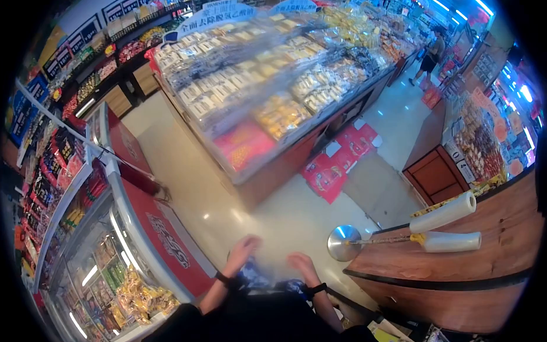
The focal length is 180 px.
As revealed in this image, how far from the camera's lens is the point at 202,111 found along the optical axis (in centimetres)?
70.1

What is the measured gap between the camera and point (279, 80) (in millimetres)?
879

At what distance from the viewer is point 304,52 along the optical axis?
94.3 cm

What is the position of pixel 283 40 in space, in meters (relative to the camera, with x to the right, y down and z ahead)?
(0.060, -0.825, 0.924)

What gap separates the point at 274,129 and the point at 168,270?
842mm

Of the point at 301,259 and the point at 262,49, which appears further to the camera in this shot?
the point at 262,49

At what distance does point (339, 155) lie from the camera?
179.6 centimetres

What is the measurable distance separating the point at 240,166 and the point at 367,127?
6.006 ft

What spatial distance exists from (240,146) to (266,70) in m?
0.423

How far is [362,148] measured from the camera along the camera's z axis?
1815 millimetres

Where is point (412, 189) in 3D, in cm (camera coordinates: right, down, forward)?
(159.6, 21.4, 162.2)

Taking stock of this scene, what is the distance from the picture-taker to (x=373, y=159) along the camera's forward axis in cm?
174.4

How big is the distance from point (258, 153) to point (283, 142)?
0.168 m

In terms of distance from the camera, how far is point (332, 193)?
167.7 cm

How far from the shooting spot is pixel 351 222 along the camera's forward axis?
1.643m

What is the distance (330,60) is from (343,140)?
1.020m

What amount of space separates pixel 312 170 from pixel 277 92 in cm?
97.7

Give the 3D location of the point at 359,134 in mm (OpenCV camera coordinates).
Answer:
(1020, -435, 1941)

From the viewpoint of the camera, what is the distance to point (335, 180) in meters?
1.698
